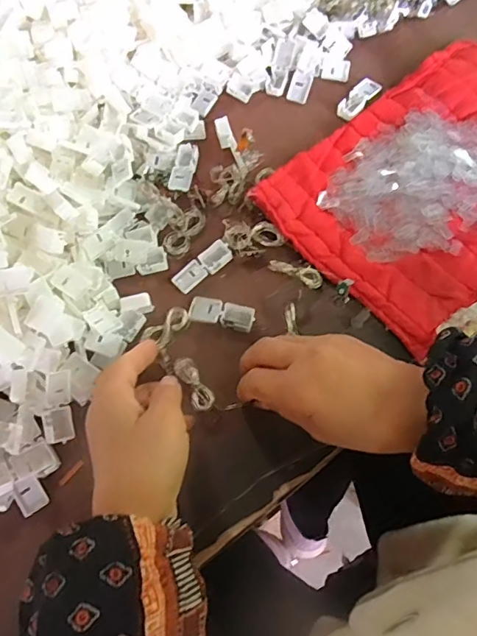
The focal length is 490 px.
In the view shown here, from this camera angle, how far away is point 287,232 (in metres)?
0.426

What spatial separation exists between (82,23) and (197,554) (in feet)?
1.493

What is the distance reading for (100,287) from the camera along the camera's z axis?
1.324ft

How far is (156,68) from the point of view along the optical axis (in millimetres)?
488

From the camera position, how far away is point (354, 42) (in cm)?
52.0

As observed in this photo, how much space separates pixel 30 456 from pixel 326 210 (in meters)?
0.318

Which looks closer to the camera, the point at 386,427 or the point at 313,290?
the point at 386,427

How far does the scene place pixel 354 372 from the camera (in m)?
0.305

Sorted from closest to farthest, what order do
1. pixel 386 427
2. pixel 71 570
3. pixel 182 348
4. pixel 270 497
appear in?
pixel 71 570
pixel 386 427
pixel 270 497
pixel 182 348

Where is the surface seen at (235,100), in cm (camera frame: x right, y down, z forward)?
(-0.3, -22.5, 51.2)

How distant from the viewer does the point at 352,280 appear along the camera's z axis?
0.411 meters

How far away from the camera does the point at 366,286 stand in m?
0.412

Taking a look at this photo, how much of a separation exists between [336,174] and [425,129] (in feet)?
0.324

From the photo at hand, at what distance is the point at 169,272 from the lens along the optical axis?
0.436m

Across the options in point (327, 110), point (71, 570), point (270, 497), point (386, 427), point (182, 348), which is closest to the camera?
point (71, 570)

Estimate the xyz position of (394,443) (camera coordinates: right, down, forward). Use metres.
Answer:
(0.096, 0.077, 0.305)

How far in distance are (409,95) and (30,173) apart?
36.2cm

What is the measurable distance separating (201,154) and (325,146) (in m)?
0.120

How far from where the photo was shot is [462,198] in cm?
43.7

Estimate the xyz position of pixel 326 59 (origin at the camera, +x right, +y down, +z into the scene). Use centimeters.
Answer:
(9.1, -26.7, 51.1)

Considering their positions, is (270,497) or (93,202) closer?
(270,497)

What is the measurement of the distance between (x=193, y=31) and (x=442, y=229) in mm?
309

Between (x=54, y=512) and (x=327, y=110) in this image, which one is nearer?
(x=54, y=512)
